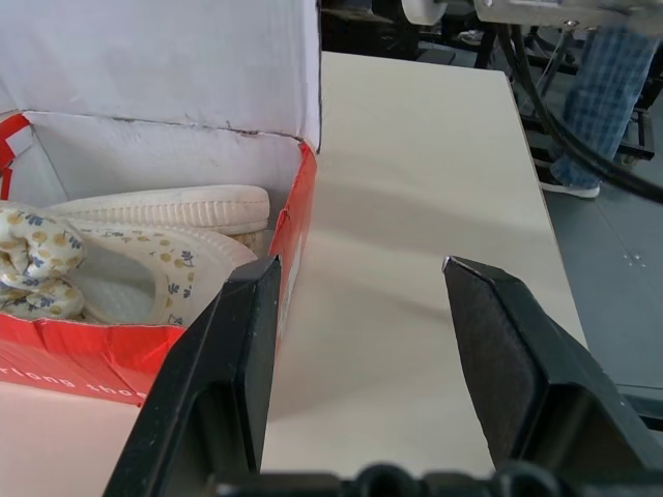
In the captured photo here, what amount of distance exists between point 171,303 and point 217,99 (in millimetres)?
124

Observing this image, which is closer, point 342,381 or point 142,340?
point 142,340

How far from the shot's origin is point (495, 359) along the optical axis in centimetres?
7.2

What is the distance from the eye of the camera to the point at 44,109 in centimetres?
26.3

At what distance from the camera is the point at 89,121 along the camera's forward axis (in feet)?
0.86

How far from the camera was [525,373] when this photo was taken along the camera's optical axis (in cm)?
6.3

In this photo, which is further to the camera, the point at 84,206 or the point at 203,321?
the point at 84,206

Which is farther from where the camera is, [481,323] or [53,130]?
[53,130]

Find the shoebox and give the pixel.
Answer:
[295,222]

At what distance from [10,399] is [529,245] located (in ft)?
1.16

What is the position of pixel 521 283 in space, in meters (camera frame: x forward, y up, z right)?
(0.079, -0.007, 0.037)

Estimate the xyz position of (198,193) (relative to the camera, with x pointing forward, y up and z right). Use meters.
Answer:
(0.251, 0.035, -0.082)

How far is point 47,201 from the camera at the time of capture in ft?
0.93

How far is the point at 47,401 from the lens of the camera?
0.675ft

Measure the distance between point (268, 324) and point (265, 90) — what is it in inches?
7.42

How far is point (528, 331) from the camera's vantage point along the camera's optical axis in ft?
0.22

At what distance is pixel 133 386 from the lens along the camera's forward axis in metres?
0.18

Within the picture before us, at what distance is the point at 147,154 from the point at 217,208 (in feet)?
0.23
